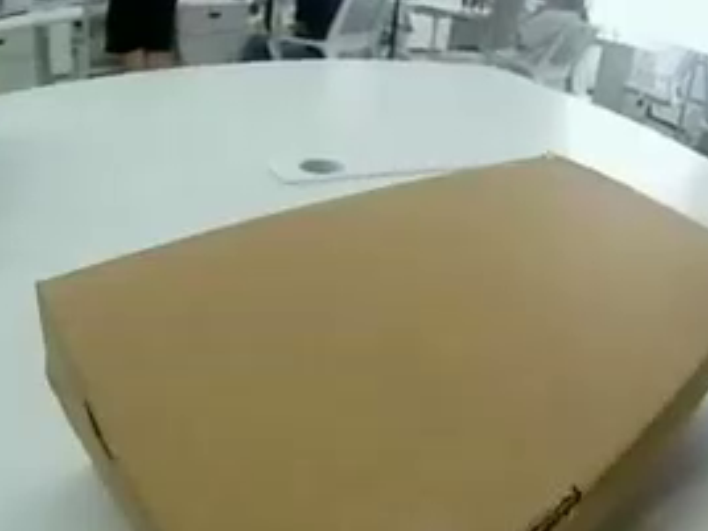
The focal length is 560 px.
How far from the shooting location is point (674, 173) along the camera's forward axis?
68.1 cm

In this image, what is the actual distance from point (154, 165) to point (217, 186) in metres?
0.09

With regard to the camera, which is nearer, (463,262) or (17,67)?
(463,262)

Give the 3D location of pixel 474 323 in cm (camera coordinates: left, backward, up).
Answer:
(-3.5, -15.8, -1.6)

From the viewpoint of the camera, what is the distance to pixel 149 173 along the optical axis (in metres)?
0.49

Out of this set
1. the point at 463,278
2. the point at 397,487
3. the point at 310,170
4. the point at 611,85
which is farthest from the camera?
the point at 611,85

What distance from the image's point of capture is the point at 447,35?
4266mm

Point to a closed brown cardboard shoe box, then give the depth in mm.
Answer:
(402, 402), 127 mm

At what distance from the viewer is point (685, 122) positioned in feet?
13.20

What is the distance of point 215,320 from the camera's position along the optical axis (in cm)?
15.0

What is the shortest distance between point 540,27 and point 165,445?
9.999 feet

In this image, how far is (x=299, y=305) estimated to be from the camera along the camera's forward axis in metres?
0.16

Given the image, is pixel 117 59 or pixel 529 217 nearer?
pixel 529 217

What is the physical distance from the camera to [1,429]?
217 millimetres

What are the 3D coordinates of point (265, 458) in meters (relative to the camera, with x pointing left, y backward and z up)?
(0.018, -0.109, -0.039)

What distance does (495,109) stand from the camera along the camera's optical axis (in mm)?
825

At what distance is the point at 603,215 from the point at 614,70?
5.04 meters

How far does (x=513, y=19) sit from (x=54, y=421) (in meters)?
3.54
